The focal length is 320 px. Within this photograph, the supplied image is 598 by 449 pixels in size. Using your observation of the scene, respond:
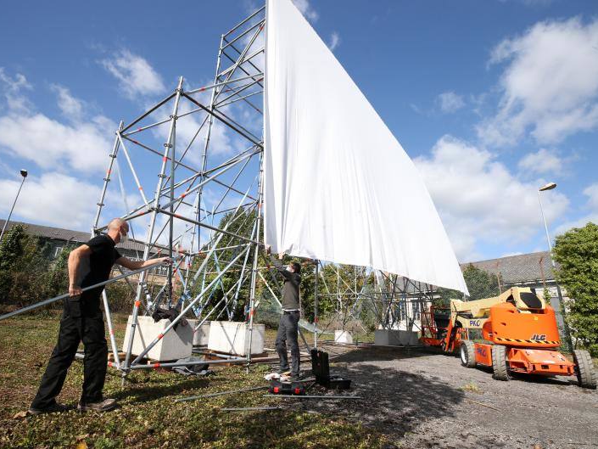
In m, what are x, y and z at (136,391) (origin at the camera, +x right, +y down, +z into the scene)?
(-2.08, 2.14, 4.11)

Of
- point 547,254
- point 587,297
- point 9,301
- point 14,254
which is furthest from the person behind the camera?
point 547,254

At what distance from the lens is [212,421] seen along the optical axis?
322cm

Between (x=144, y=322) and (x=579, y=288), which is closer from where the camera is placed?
(x=144, y=322)

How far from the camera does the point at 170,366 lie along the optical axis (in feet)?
17.6

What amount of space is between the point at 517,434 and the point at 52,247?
4508 cm

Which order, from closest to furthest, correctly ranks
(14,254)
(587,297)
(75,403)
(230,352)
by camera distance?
(75,403)
(230,352)
(587,297)
(14,254)

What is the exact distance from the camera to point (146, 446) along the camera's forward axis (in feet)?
8.72

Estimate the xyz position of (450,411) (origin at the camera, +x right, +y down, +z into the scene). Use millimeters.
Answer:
(2018, 2485, 4341)

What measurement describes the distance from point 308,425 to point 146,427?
1554mm

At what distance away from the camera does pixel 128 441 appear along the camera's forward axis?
8.91 ft

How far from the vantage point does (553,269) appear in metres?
13.0

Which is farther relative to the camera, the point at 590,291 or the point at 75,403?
the point at 590,291

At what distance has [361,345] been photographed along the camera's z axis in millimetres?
13815

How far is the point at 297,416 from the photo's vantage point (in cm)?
354

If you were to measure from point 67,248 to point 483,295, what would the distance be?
30.8 metres

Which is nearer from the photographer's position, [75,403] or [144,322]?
[75,403]

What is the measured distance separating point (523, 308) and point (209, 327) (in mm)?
7462

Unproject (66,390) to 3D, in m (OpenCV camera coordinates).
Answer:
(-2.93, 2.08, 4.01)

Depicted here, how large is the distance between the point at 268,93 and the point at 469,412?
5421 mm

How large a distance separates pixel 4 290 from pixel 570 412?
19.6m

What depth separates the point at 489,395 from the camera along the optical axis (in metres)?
5.42

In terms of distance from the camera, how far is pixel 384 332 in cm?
1341
